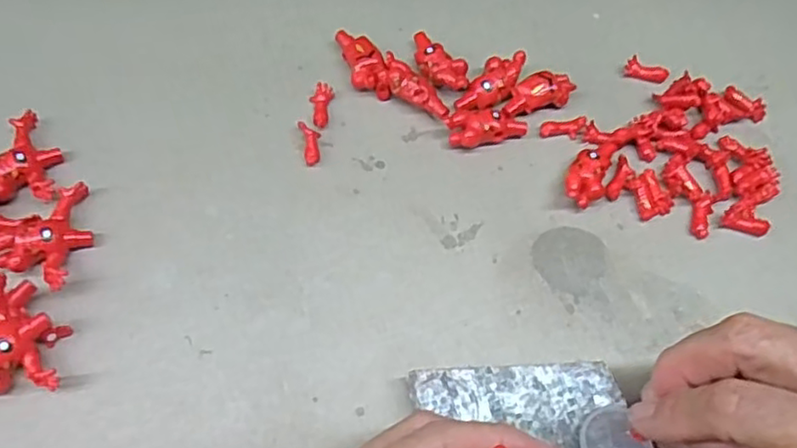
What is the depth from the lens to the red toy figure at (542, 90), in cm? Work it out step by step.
Edge pixels: (504, 104), (574, 90)
True size across the view ~ 3.6 cm
Size in pixels = sqrt((574 - 504)**2 + (104 - 90)**2) = 71 px
Focal length ~ 660 px
Depth = focal length * true size / size in pixels = 660 * 3.6 / 71 = 33.5 cm
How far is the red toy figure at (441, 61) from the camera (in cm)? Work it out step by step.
Edge pixels: (414, 45), (469, 83)
True size across the view ~ 3.4 cm
Size in pixels = sqrt((469 - 414)**2 + (83 - 45)**2) = 67 px
Depth = focal length * true size / size in pixels = 660 * 3.4 / 67 = 33.5 cm
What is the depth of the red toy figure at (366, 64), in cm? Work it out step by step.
Edge pixels: (338, 30), (388, 99)
True size across the view ~ 4.4 cm
Size in pixels = sqrt((388 - 338)**2 + (99 - 30)**2) = 85 px
Depth = focal length * true size / size in pixels = 660 * 4.4 / 85 = 34.2 cm
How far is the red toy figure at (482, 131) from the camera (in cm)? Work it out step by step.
Edge pixels: (450, 131), (527, 124)
True size across the view ~ 3.8 cm
Size in pixels = sqrt((527 - 450)**2 + (131 - 124)**2) = 77 px
Depth = focal length * true size / size in pixels = 660 * 3.8 / 77 = 32.6 cm
